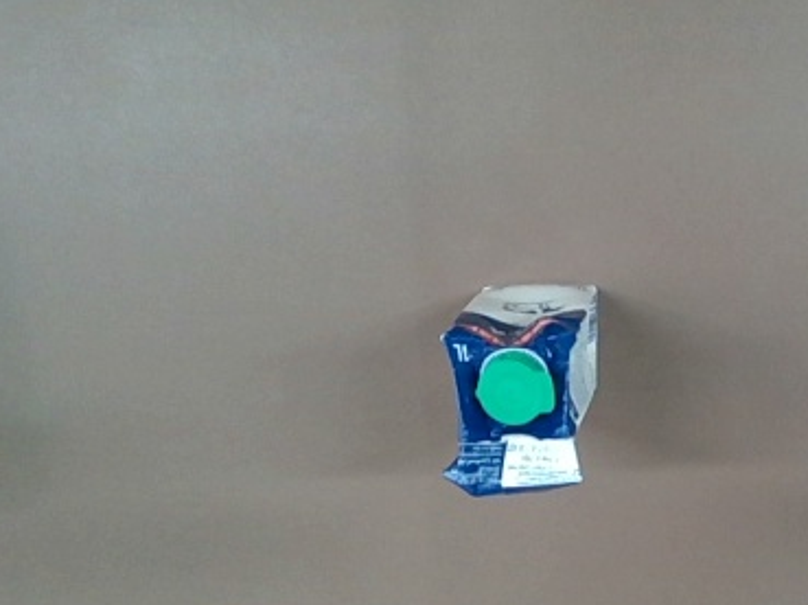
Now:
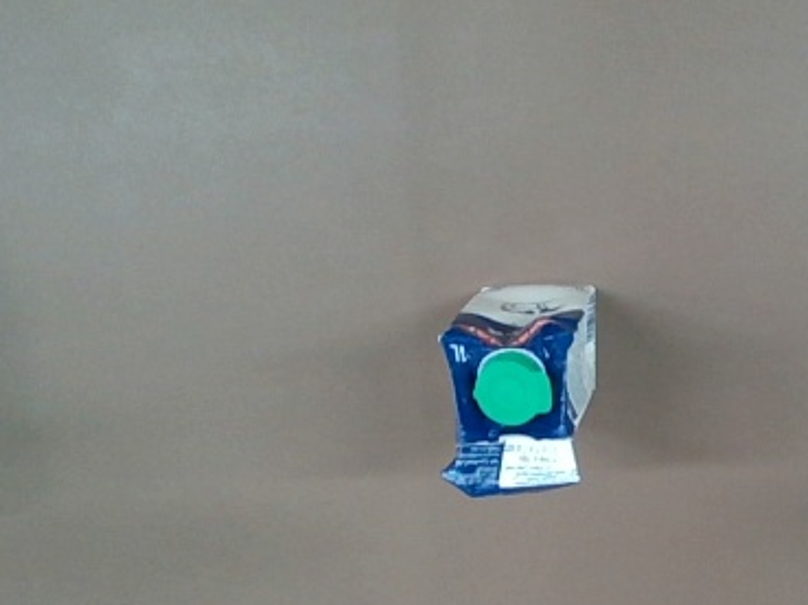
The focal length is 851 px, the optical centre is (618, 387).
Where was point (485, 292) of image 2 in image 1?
[486, 292]
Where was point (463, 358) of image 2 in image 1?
[465, 357]
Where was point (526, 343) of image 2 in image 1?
[529, 342]
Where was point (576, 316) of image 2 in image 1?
[579, 316]
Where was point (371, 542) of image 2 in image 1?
[372, 541]
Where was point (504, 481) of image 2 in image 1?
[506, 480]
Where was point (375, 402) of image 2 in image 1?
[377, 401]
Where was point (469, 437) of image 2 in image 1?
[471, 436]
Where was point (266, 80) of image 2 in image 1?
[268, 78]
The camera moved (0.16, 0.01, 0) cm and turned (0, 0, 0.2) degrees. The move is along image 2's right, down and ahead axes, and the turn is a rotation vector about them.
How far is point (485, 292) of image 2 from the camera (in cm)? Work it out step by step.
Same point in image 1: (486, 292)
Lens distortion: small
Without the rotation = (486, 292) rotated by (0, 0, -0.2) degrees = (486, 292)
Parallax in x = 486 − 485 = 1 px, too small to triangulate
Estimated depth ≈ 54.0 cm
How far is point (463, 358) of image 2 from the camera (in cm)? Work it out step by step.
Same point in image 1: (465, 357)
Lens distortion: small
Without the rotation = (465, 357) rotated by (0, 0, -0.2) degrees = (465, 358)
Parallax in x = 465 − 463 = 2 px, too small to triangulate
Estimated depth ≈ 37.9 cm
